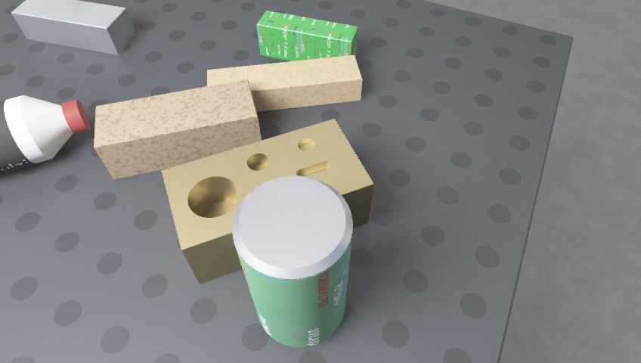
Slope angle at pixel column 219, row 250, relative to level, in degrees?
approximately 90 deg
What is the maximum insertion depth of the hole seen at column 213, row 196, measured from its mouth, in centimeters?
approximately 3.4 cm
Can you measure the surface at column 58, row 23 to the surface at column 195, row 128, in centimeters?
approximately 26.0 cm
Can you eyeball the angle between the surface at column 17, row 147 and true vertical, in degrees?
approximately 17 deg
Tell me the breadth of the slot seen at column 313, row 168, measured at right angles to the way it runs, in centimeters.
approximately 0.8 cm
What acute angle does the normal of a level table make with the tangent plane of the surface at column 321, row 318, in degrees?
approximately 0 deg
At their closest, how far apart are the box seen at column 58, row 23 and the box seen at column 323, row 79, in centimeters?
approximately 13.5 cm
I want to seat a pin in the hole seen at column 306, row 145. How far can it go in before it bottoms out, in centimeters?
approximately 0.5 cm
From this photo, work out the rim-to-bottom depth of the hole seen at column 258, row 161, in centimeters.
approximately 1.4 cm
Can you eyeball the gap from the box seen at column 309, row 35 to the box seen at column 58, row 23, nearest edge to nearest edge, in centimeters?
approximately 16.1 cm
